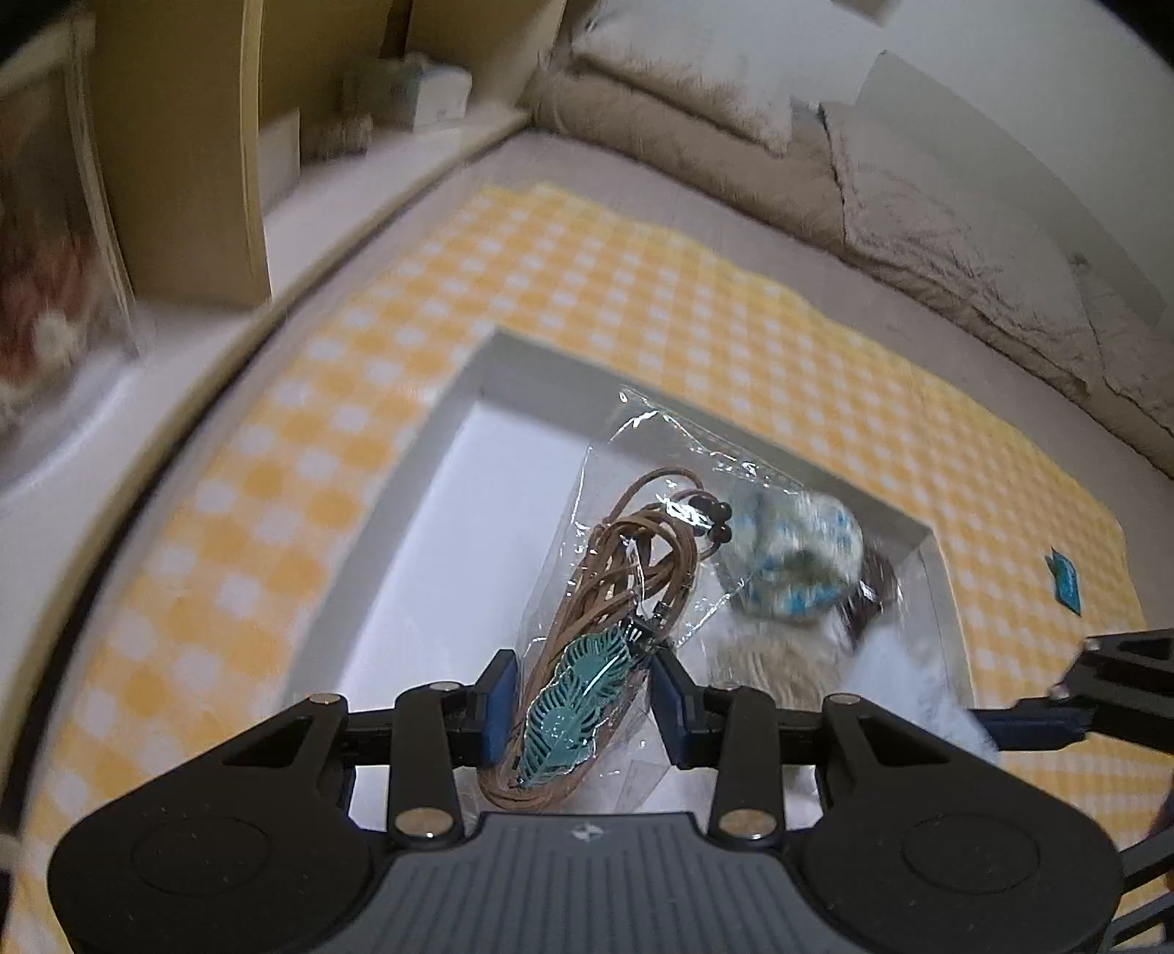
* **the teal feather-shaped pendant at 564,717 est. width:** 1.7 centimetres
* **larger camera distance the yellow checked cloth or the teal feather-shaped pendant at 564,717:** the yellow checked cloth
